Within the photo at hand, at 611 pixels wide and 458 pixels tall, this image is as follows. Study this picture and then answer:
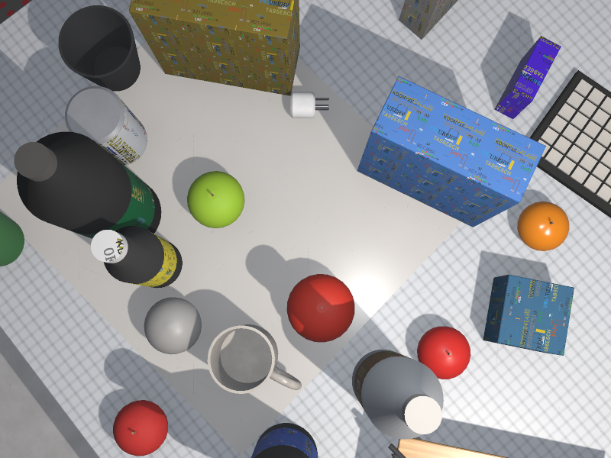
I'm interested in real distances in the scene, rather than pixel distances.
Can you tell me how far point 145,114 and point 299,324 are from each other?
13.13 inches

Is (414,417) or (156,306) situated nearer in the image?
(414,417)

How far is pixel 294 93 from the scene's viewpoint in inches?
35.17

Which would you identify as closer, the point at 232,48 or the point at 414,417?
the point at 414,417

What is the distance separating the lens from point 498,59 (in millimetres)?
924

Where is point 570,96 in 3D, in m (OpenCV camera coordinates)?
(0.331, -0.165, 0.901)

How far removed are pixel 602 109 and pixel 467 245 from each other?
24.1cm

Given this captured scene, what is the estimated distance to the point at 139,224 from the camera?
0.81 m

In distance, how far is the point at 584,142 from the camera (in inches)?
35.21

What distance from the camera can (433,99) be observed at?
713 mm

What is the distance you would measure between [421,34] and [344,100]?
12.7cm

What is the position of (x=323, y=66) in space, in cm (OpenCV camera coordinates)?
(2.3, -20.7, 92.3)

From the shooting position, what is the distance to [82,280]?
2.922 feet

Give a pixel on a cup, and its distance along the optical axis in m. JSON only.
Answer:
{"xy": [100, 47], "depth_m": 0.913}

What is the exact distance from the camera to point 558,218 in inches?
33.31

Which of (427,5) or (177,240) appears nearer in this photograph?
(427,5)

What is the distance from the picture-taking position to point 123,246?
663 mm

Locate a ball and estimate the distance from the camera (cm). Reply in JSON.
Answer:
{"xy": [172, 325], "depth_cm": 81.8}

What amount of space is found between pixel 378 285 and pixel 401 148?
22.8 cm
